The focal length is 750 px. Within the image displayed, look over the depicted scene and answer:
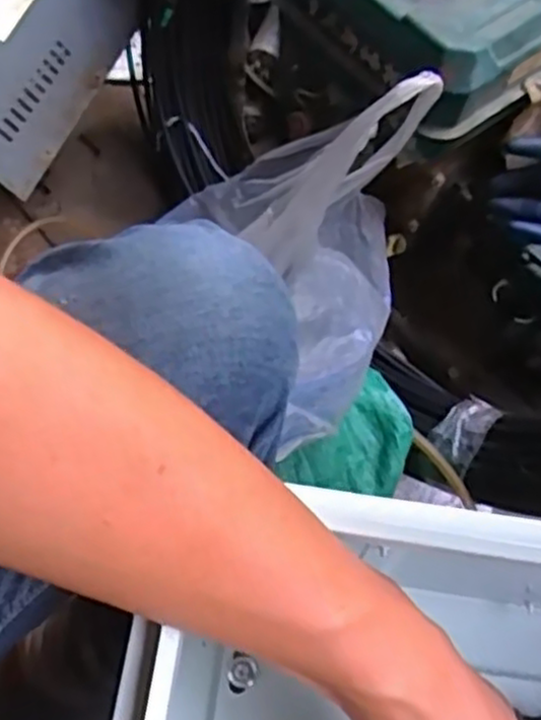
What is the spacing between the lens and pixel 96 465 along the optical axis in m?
0.205

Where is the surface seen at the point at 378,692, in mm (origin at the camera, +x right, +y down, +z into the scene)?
(35, 109, 252)

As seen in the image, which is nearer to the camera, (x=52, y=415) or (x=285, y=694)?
(x=52, y=415)

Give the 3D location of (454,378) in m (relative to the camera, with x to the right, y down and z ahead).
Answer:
(0.204, 0.020, 0.849)

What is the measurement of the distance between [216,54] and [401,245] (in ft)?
0.938

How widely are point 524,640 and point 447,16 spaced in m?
0.491

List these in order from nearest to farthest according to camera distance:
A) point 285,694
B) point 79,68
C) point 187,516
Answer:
point 187,516 → point 285,694 → point 79,68

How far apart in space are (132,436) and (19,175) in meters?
0.589

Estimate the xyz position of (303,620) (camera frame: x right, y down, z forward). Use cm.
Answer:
(1.0, 8.2, 24.0)

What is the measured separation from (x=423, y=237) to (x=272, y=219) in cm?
30.8

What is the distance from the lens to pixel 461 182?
774 mm

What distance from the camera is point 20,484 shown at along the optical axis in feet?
0.651

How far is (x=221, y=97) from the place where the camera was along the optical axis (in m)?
0.791

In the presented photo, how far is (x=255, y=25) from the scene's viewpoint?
1025 mm

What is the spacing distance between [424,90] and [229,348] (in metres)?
0.361

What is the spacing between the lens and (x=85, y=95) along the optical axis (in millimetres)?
753

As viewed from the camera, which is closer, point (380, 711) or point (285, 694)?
point (380, 711)

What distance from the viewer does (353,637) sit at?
0.811ft

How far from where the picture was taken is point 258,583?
234 millimetres

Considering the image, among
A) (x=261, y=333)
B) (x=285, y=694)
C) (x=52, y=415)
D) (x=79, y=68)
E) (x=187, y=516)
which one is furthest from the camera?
(x=79, y=68)

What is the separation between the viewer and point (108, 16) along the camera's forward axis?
0.736 meters

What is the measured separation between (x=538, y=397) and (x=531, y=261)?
0.180 m

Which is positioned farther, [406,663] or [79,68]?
[79,68]
